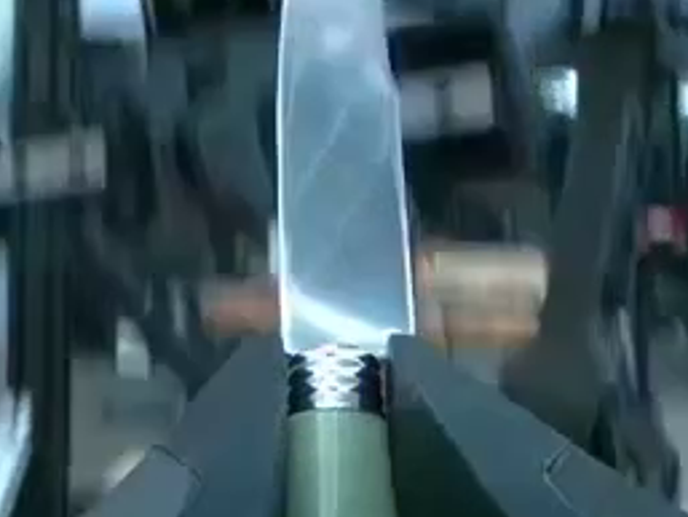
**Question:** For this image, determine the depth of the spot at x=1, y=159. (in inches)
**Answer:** 11.4

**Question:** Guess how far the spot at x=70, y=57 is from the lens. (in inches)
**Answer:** 21.9

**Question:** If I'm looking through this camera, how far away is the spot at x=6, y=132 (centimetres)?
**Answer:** 29.2

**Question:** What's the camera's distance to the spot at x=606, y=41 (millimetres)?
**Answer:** 530

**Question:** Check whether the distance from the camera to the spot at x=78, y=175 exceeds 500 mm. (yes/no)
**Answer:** no

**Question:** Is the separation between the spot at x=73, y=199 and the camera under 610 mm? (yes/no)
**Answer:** yes

